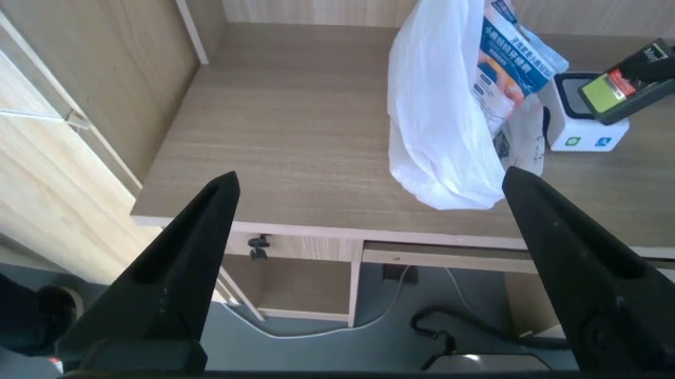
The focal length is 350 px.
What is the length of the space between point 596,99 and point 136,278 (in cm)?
54.7

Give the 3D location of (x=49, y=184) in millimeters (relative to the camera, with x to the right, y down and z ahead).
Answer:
(-435, -19, 532)

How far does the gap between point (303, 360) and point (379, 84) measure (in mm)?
766

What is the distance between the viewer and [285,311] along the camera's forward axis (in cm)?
94.0

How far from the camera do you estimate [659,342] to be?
6.7 cm

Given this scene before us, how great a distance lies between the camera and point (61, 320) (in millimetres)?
1045

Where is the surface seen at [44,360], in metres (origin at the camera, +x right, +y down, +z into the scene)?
(-0.850, 0.481, 1.031)

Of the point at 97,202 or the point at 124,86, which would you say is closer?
the point at 124,86

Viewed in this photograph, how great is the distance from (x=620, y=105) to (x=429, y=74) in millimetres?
241

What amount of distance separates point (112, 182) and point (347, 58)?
16.90 inches

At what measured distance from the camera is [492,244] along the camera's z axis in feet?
1.417

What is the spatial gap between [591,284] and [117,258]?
0.900 meters

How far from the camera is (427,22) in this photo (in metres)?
0.418

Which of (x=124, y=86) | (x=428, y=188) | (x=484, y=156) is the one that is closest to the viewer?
(x=484, y=156)

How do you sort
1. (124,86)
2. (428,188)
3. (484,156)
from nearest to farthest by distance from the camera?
1. (484,156)
2. (428,188)
3. (124,86)

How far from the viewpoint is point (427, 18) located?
16.63 inches

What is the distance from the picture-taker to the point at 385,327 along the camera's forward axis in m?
1.013

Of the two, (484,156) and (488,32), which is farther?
(488,32)

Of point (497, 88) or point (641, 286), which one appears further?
point (497, 88)

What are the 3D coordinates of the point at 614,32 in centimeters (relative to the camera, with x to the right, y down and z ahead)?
(53.2, -31.4, 65.6)

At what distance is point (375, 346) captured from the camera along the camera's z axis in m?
0.986

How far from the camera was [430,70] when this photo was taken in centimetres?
40.1

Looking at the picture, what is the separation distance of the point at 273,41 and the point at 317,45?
0.084 metres
